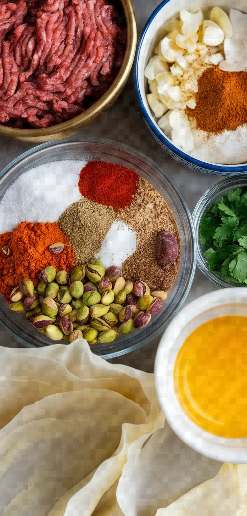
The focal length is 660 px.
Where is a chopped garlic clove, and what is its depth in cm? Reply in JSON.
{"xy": [221, 21], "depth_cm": 48.3}
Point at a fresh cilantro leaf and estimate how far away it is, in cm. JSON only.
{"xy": [226, 229], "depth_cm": 49.3}
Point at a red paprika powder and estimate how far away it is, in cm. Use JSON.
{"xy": [108, 183], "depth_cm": 48.8}
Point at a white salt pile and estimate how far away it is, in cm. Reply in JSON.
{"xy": [117, 244], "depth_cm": 48.1}
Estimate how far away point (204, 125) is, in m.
0.480
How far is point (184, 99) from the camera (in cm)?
48.0
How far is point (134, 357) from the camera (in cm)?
51.0
